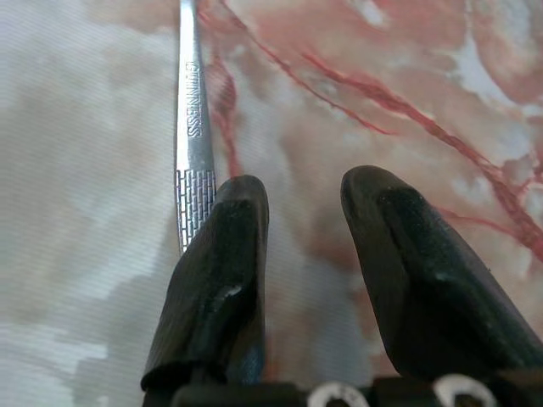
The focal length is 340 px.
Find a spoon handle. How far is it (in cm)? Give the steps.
Location: (191, 119)
Opposite edges: (176, 125), (209, 125)
Span in the image = 209 - 176 = 33 px
Real span ≈ 1.0 cm
Distance from the camera = focal length · real span / span in the image = 340 · 1.0 / 33 = 10.3 cm
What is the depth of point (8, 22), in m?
0.105
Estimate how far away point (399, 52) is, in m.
0.155
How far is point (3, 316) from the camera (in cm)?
8.0
